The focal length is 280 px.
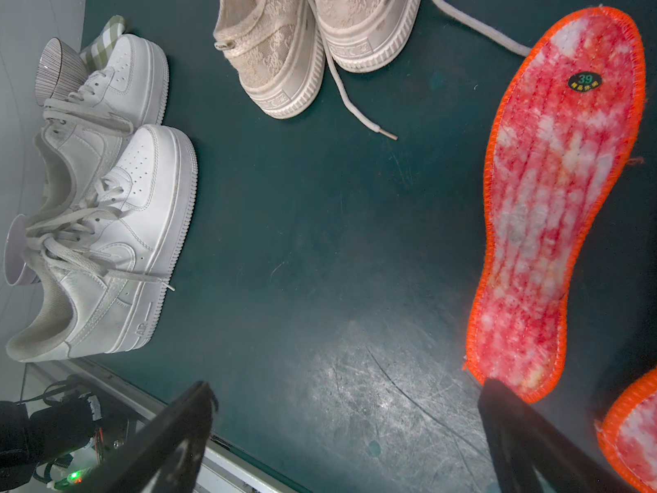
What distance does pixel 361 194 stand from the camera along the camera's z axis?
250 mm

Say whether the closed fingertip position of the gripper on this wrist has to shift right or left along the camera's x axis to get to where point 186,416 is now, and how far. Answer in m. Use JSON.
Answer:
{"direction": "left", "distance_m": 0.042}

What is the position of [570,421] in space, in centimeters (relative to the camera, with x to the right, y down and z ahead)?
(15.1, 10.2, 16.9)

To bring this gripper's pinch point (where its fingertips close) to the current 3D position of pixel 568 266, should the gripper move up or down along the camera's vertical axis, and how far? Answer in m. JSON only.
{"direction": "up", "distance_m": 0.039}

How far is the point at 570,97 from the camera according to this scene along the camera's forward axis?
0.569ft

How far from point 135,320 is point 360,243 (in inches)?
12.09

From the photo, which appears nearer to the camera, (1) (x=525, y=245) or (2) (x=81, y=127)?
(1) (x=525, y=245)

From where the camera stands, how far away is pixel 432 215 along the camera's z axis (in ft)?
0.719

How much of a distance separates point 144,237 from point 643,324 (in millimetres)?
444

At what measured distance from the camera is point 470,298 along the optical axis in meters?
0.203

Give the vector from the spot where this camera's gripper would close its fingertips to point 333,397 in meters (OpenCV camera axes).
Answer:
(0.002, 0.076, 0.152)

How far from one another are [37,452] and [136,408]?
0.109 meters

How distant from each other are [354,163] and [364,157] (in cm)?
1.1

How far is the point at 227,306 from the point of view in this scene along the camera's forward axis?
320mm

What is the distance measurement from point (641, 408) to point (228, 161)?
0.394 meters

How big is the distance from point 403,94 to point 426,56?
0.033 meters

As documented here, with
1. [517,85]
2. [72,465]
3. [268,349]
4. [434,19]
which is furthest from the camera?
[72,465]

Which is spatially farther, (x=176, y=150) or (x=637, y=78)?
(x=176, y=150)

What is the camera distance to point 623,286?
0.532ft

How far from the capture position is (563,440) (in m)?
0.071

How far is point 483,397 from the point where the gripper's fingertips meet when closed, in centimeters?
5.3

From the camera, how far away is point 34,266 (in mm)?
298

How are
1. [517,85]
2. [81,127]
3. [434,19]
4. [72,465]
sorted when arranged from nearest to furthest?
[517,85], [434,19], [81,127], [72,465]

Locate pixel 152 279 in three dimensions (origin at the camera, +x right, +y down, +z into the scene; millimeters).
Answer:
(-219, 38, 349)

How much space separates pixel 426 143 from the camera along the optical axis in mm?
225

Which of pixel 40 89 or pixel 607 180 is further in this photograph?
pixel 40 89

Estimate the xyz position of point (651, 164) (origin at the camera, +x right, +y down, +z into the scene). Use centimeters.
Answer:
(19.4, -4.6, 16.0)
